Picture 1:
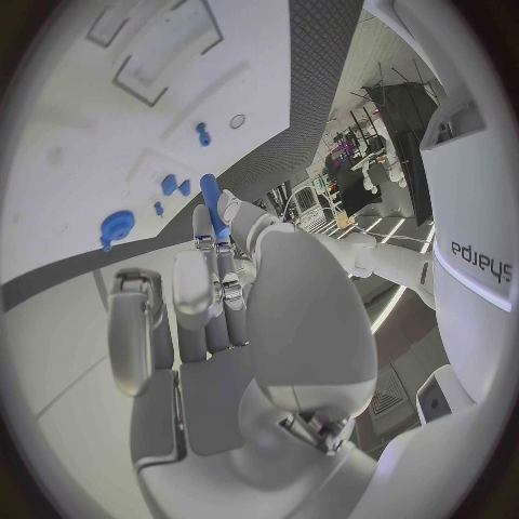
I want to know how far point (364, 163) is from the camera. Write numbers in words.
seventy inches
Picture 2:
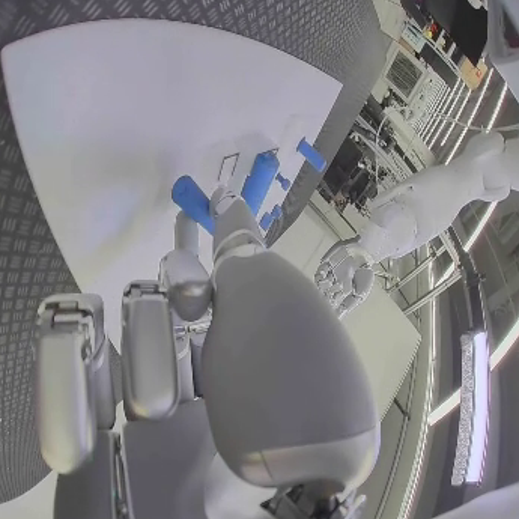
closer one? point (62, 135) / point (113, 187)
point (62, 135)
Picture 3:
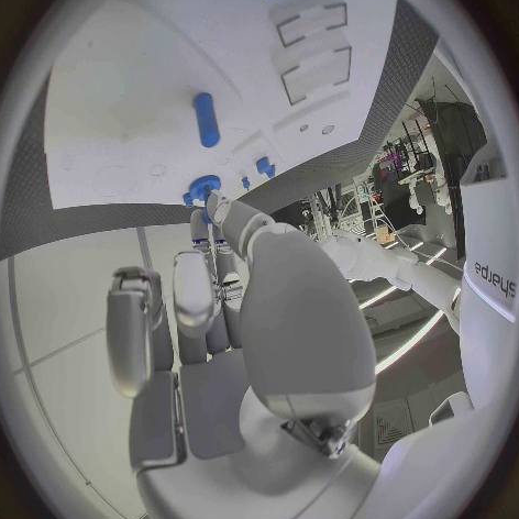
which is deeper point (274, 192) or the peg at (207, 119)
point (274, 192)
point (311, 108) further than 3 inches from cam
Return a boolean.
true
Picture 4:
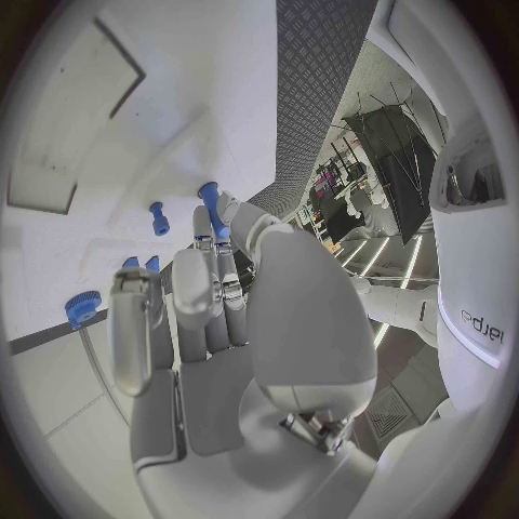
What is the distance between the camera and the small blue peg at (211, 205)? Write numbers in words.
five inches
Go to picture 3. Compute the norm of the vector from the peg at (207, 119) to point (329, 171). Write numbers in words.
seventeen inches
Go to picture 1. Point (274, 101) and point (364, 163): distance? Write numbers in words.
one hundred three inches
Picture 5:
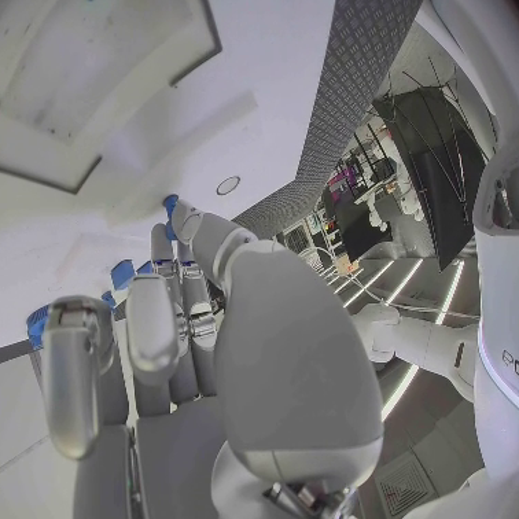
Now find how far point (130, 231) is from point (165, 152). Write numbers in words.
three inches
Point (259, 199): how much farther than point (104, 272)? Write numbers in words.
four inches
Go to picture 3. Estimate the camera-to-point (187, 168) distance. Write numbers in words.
eight inches
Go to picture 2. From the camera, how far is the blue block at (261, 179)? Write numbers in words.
seven inches
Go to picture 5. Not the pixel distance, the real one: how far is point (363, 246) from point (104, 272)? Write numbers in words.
one hundred twenty-two inches
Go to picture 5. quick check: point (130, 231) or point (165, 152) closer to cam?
point (165, 152)
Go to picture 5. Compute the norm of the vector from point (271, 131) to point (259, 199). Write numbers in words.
five inches
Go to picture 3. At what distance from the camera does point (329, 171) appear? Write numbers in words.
sixteen inches
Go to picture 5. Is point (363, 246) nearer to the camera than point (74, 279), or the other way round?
point (74, 279)
